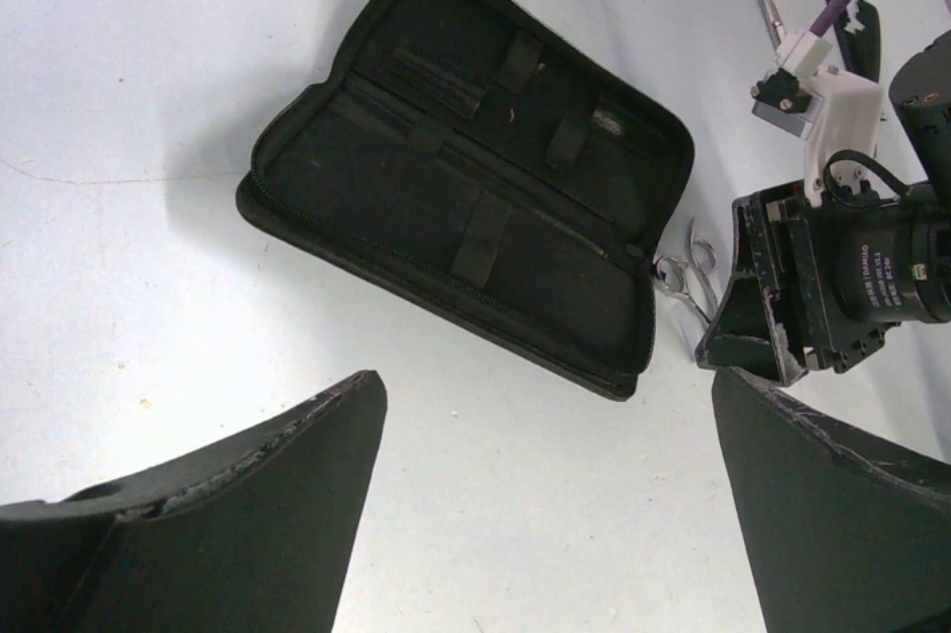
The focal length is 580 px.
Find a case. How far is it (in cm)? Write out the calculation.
Pixel: (472, 171)
Endpoints: (322, 84), (654, 244)
Apparent span = √((654 − 322)² + (244 − 84)²) = 369 px
Actual span ≈ 21.3 cm
Depth = focal length × actual span / apparent span = 580 × 21.3 / 369 = 33.5 cm
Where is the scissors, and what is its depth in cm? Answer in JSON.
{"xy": [700, 265], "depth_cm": 39.6}
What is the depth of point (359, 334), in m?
0.286
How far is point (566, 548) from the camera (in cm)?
30.2
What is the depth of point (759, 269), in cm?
29.1
